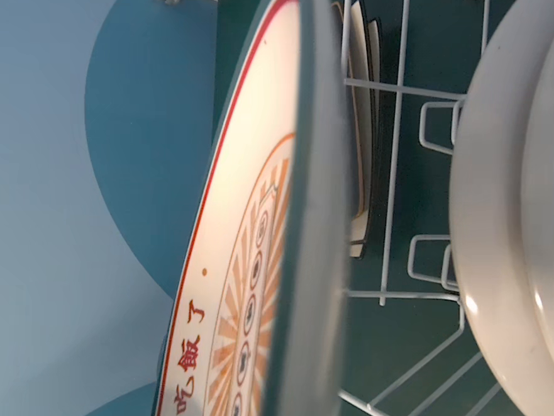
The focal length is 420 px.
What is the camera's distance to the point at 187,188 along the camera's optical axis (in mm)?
790

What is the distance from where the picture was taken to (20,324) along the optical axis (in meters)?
0.65

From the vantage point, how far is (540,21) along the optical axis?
5.60 inches

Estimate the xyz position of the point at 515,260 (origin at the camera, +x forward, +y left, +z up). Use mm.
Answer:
(135, -76, -16)

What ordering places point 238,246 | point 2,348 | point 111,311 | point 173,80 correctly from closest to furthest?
1. point 238,246
2. point 2,348
3. point 111,311
4. point 173,80

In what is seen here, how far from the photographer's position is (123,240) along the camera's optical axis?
0.73 metres

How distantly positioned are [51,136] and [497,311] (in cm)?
69.4

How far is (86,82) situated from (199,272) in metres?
0.58

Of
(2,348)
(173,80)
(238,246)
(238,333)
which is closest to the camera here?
(238,333)

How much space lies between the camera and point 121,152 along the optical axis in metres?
0.73

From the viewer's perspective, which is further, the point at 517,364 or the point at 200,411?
the point at 200,411

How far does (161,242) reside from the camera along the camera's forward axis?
76.7 cm

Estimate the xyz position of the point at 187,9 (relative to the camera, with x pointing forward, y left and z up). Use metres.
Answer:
(0.781, 0.164, 0.334)

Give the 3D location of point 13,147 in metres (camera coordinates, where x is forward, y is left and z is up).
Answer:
(0.641, 0.400, 0.084)

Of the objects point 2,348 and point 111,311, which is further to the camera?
point 111,311

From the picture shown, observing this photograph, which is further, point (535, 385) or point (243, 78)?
point (243, 78)

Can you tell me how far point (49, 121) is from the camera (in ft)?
2.19

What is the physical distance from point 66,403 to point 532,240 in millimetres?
763

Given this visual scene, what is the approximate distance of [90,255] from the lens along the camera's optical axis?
70.2 cm

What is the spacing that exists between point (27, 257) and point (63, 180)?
12.5 cm

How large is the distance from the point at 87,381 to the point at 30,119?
0.41m

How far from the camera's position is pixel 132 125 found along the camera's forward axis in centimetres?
73.6

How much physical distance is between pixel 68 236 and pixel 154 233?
0.14 meters
